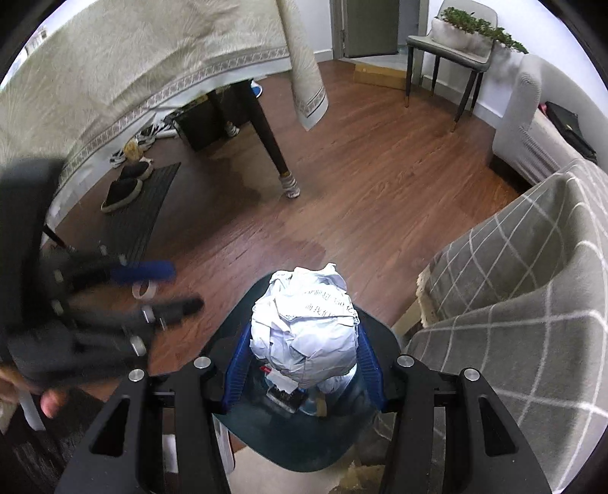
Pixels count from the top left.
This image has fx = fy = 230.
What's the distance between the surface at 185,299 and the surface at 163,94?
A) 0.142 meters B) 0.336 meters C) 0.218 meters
B) 0.336 meters
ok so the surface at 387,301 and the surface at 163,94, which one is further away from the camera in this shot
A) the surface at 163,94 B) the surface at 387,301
B) the surface at 387,301
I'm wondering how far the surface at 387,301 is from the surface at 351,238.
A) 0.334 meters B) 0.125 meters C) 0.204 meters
C) 0.204 meters
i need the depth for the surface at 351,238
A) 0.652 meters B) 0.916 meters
A) 0.652 meters
